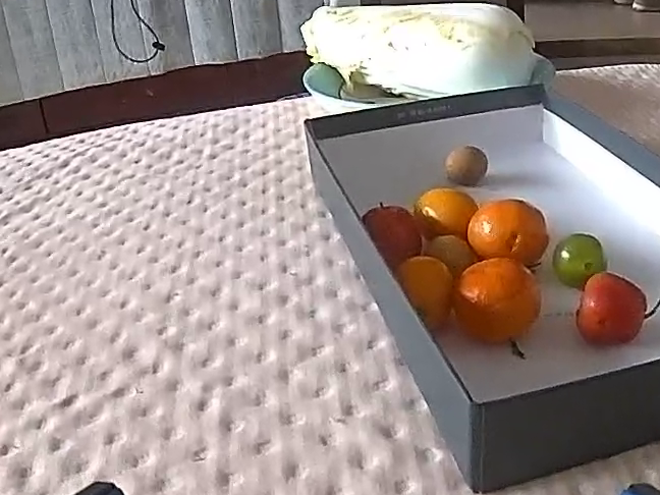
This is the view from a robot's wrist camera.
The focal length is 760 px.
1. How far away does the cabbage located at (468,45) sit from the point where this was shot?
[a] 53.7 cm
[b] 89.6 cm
a
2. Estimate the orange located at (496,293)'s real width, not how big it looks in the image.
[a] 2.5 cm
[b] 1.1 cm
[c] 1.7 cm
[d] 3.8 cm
d
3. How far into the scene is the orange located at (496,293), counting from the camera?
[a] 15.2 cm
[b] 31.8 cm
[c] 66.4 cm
b
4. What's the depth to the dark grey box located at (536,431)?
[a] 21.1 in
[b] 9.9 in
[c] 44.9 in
b
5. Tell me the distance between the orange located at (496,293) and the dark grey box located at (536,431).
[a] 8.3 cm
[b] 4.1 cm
a
